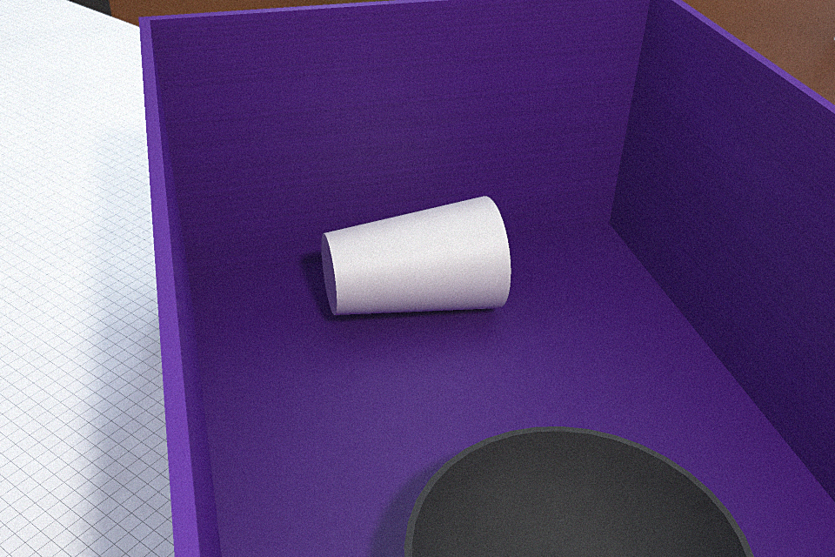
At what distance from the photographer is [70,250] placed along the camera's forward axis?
59.2cm

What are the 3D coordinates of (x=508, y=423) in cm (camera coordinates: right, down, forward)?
(4.8, 7.6, 47.1)

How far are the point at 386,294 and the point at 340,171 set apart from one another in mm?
93

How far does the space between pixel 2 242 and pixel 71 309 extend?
3.82 inches

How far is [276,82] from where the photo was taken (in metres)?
0.504

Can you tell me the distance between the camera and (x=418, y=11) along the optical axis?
19.77 inches

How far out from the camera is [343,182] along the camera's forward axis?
0.553 m

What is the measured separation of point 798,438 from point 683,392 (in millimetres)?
63

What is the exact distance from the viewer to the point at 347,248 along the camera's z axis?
19.57 inches

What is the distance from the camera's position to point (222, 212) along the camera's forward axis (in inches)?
21.39

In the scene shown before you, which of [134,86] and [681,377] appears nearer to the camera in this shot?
[681,377]

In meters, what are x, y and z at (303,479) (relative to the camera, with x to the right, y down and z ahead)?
(-0.055, 0.098, 0.436)

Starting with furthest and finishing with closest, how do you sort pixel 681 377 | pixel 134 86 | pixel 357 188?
pixel 134 86
pixel 357 188
pixel 681 377

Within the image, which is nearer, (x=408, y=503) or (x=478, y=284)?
(x=408, y=503)

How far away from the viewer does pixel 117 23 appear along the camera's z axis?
0.916m

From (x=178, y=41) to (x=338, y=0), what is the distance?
7.833 feet

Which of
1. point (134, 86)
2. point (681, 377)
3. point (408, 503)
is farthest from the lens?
point (134, 86)

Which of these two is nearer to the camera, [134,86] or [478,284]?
[478,284]

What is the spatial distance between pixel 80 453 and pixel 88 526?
0.156 feet

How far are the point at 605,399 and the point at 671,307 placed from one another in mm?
99

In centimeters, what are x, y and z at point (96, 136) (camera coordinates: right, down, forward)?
(-25.8, -11.4, 72.0)

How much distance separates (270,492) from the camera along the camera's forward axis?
1.409 ft

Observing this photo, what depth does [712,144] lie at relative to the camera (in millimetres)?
493
